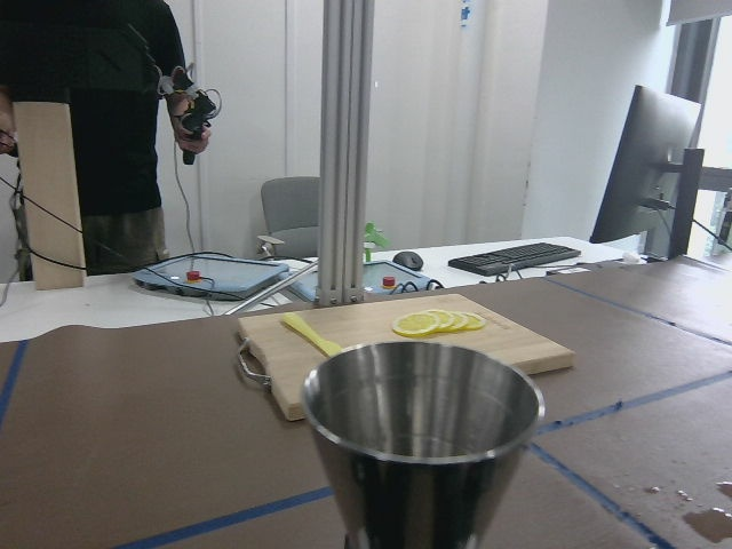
**Question:** What distance separates the surface at (572,421) from the camera? Measure in meters. Just the number.
**Answer:** 0.484

**Question:** How far does the camera sit from the surface at (225,159)? Measure in meters. Just the number.
**Answer:** 2.533

**Question:** Can you measure the surface at (70,149) to the surface at (109,302)? Measure in meters. Just the number.
**Answer:** 0.339

**Question:** The surface at (102,85) vs the surface at (214,231): is the first one nearer the camera? Yes or no?
**Answer:** yes

**Question:** Estimate the distance that separates the surface at (102,85) and the surface at (289,531). Measure in meters. Just the number.
**Answer:** 1.081

**Question:** Farther one, the surface at (109,302) or the surface at (289,531)?
**Answer:** surface at (109,302)

**Question:** Please compute the straight-line distance between the surface at (225,159) and the surface at (572,421). Measure in meters. Just the number.
**Answer:** 2.327

**Question:** Work out how far the surface at (70,149) is from the camera's viewpoint. Measure in meters. Just the number.
**Answer:** 1.120

